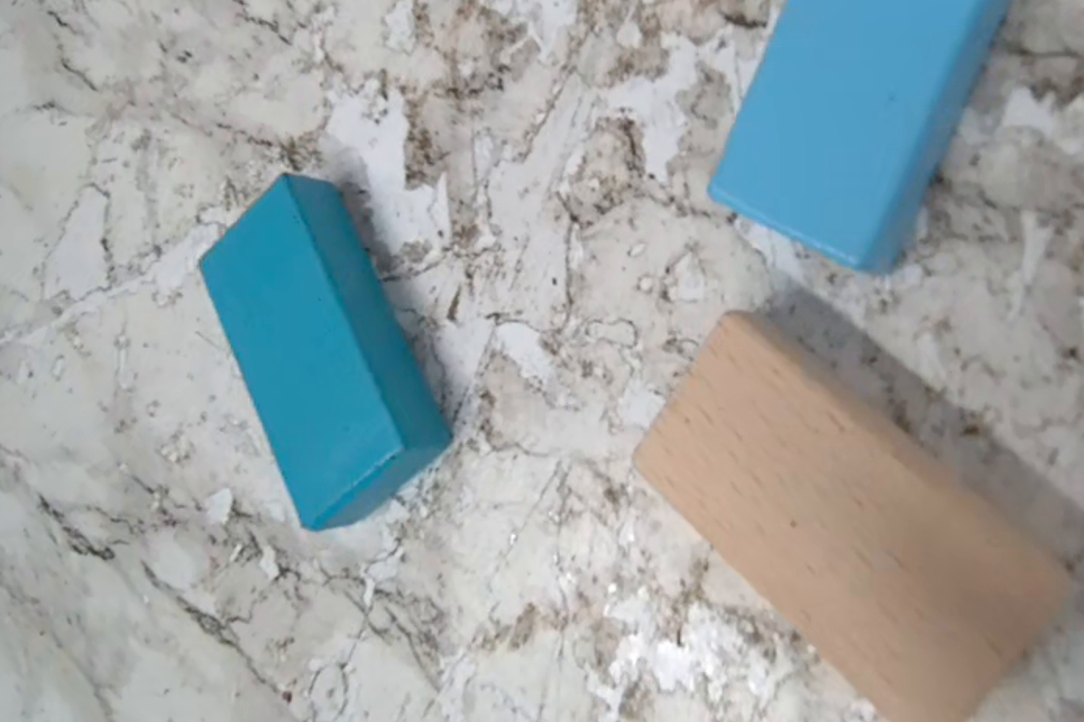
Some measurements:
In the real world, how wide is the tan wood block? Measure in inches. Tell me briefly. 1.2 inches wide.
